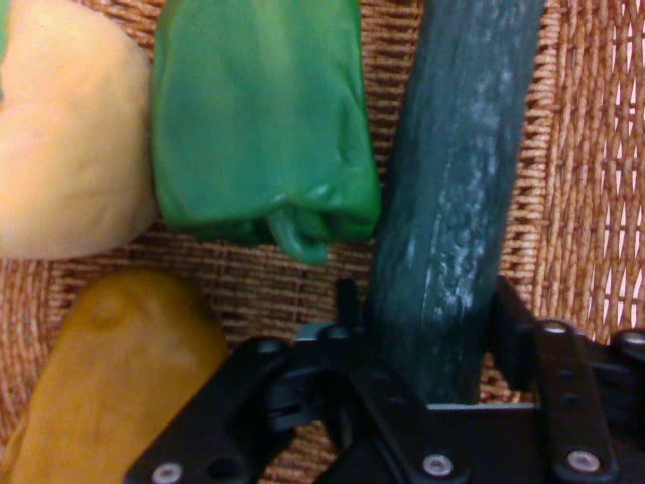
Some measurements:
The nearer to the camera, of the surface at (x=120, y=152) and the surface at (x=538, y=231), is the surface at (x=120, y=152).
From the viewpoint of this photo, the surface at (x=435, y=117) is 172 mm away.
The straight-line distance between the surface at (x=435, y=117) and the surface at (x=97, y=25) is 96 mm.
The distance of the surface at (x=538, y=231) from the surface at (x=194, y=303) is about 121 mm.
The distance from the camera to the surface at (x=194, y=303) is 187 mm.
